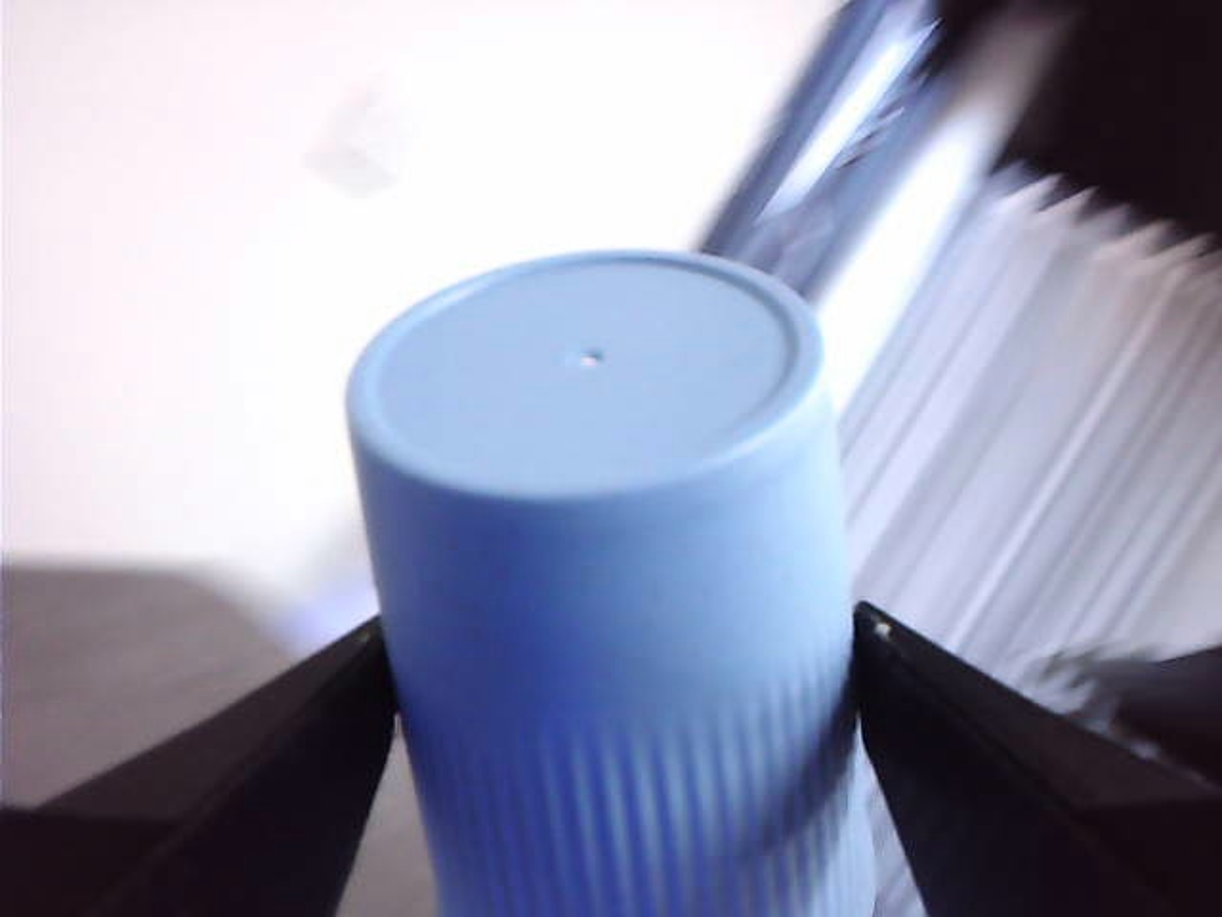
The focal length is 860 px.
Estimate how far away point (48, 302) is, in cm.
64.5
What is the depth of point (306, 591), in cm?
106.9
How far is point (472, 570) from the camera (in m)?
0.09
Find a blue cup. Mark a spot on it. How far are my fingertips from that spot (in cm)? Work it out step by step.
Where the fingertips would meet: at (624, 634), depth ≈ 13.3 cm
Blue cup: at (602, 575), depth ≈ 8.6 cm
Forward = object depth − fingertip depth = 8.6 − 13.3 = -4.7 cm
Right of the fingertips ≈ -0.2 cm
Down from the fingertips ≈ -1.5 cm
Total distance = √(forward² + right² + down²) = √((-4.7)² + (-0.2)² + (-1.5)²) = 4.9 cm
